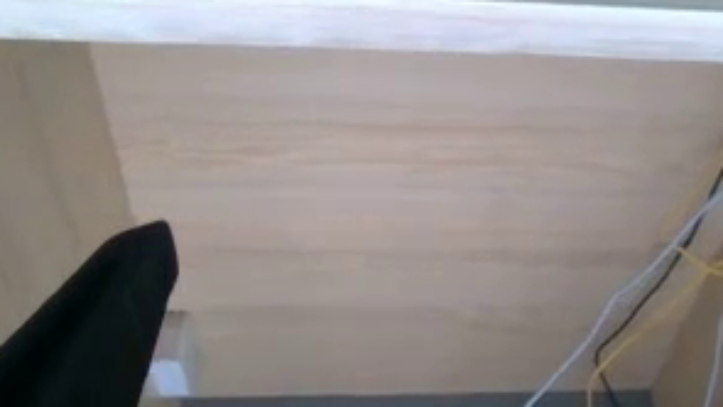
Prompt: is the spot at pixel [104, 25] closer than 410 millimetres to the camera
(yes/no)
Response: Yes

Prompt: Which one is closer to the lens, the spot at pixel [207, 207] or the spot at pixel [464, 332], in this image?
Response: spot at pixel [207, 207]

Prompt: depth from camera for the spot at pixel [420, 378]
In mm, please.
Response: 1241

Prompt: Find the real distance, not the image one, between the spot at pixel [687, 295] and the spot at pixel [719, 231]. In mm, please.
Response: 129

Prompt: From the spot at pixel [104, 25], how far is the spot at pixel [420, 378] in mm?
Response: 1071

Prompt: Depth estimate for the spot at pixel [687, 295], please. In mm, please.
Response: 1102

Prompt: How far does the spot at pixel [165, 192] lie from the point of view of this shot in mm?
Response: 981

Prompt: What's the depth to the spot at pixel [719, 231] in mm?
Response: 1012

